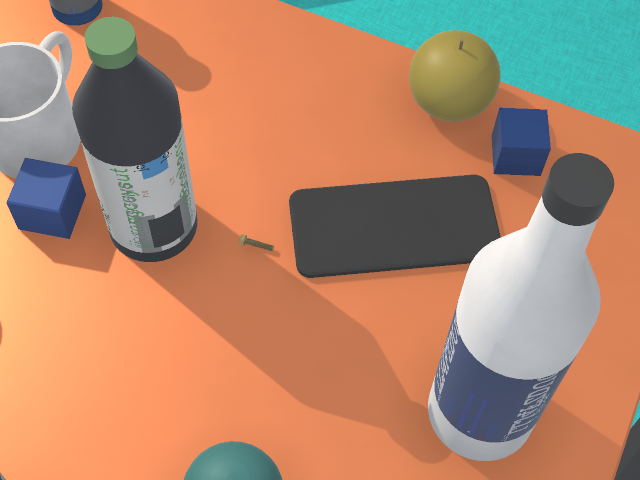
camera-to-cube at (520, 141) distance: 81.4 cm.
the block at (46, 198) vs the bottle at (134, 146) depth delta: 11.0 cm.
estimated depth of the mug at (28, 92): 85.1 cm.
